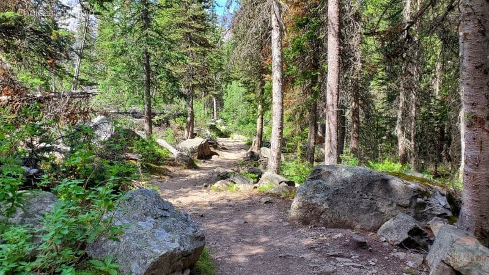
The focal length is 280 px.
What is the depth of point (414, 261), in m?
4.49
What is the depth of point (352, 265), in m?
4.44
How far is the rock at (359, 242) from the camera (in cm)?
496.5
